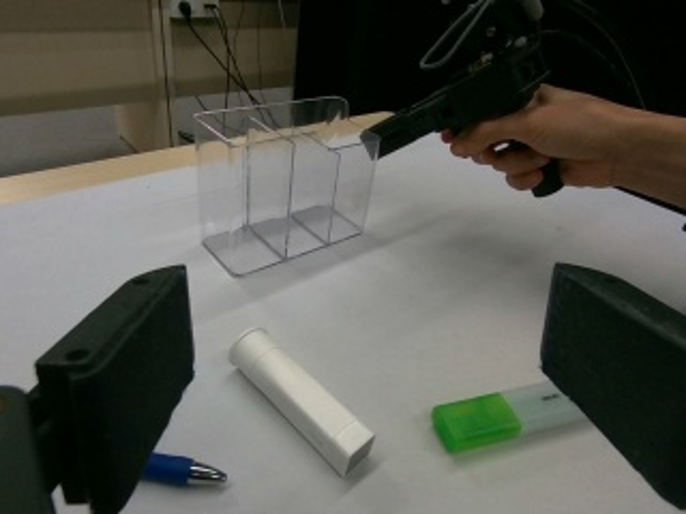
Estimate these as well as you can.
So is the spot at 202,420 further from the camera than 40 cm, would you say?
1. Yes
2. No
2. No

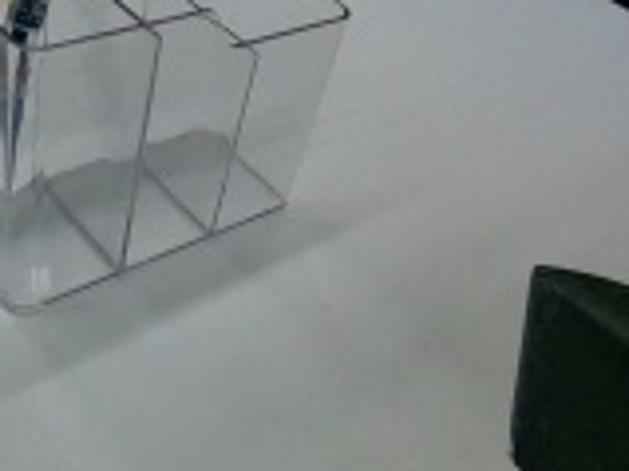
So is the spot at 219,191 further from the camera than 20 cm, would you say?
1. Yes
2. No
1. Yes

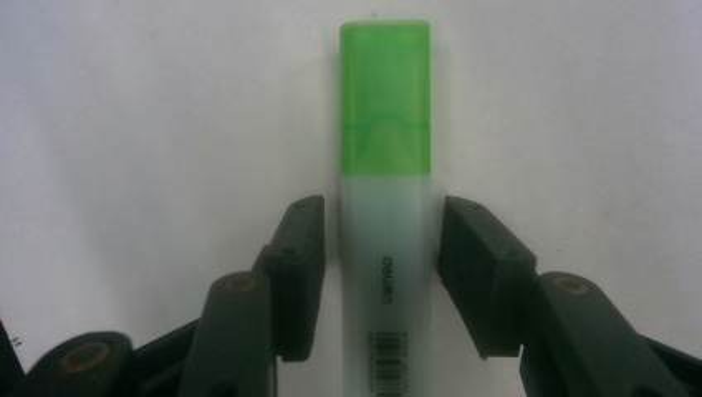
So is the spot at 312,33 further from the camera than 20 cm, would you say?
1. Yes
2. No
2. No

